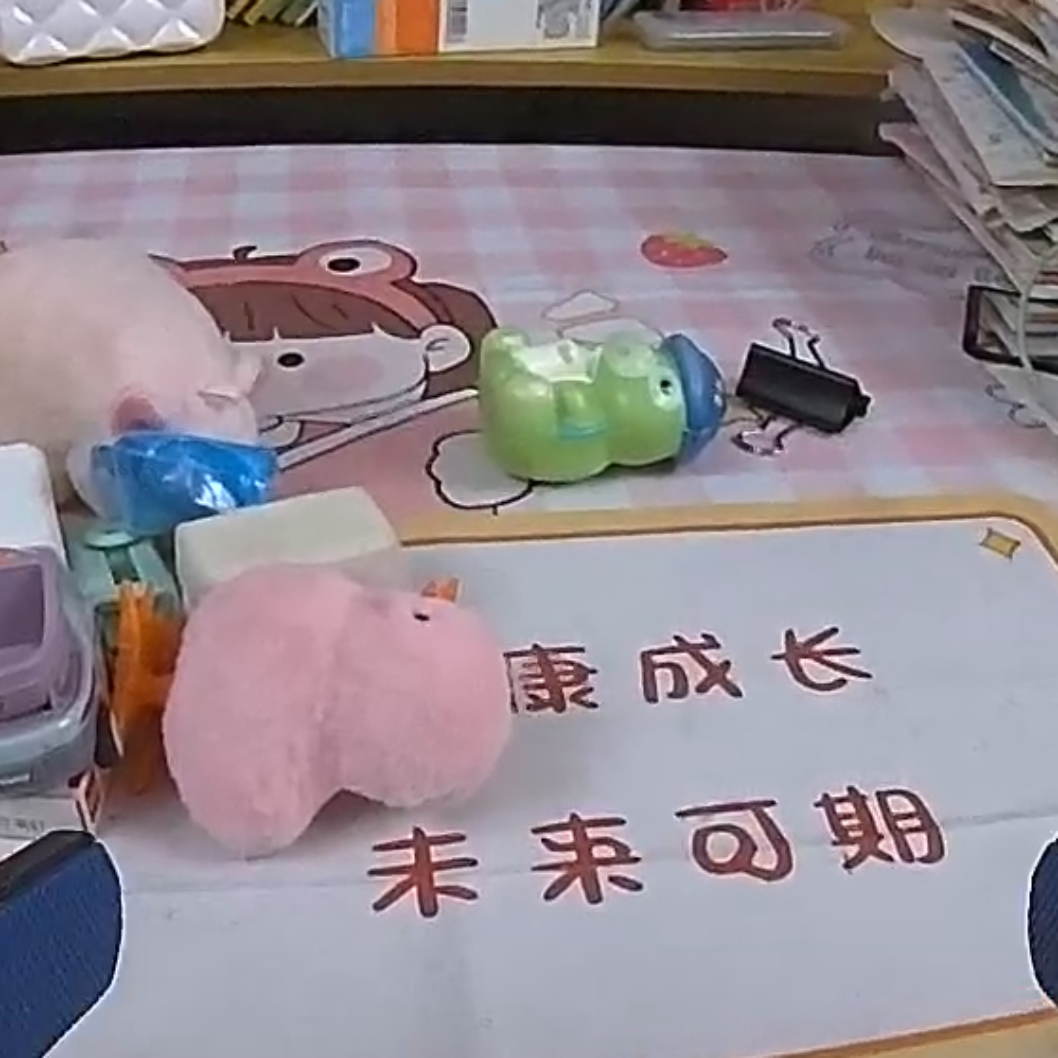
Which way must the camera pan, left or right, for the small pink plush at (318, 687) to leave the frame without ever passing the middle? Answer: right
Which image half, right or left, should the arm drop a lid in so it shares a side with the small pink plush at (318, 687)? Answer: left
Rotate the picture 90 degrees clockwise. Does the pink plush toy at (76, 347) end up below or above the green toy at (561, 405)? Answer: above
To carry the green toy at (561, 405) over to the pink plush toy at (76, 347), should the arm head toward the right side of the frame? Answer: no
In a Cartesian frame with y pointing up over the image, would subtracting the y of the green toy at (561, 405) from the y of the small pink plush at (318, 687) give a positive or negative number? Answer: negative
Does a band rising from the image's bottom edge touch the pink plush toy at (76, 347) before it touches the small pink plush at (318, 687)? Answer: no
